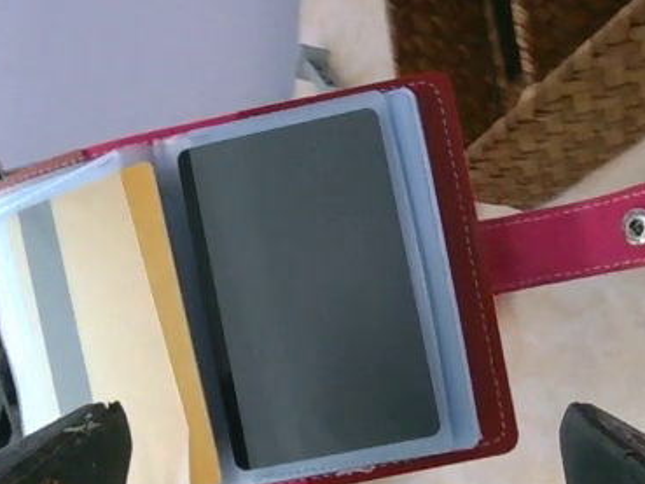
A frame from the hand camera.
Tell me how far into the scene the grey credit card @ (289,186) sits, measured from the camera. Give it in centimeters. 19.5
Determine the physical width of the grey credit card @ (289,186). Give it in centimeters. 5.3
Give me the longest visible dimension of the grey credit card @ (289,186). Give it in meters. 0.085
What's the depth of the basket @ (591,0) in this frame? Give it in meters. 0.373
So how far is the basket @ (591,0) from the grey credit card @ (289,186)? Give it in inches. 10.0
